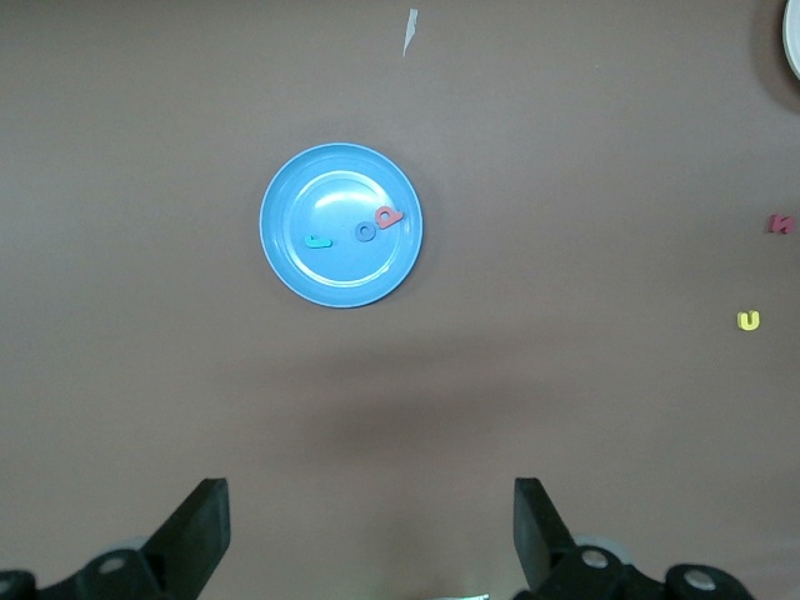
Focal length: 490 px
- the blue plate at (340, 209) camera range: 59.9 centimetres
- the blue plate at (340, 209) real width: 19.6 centimetres
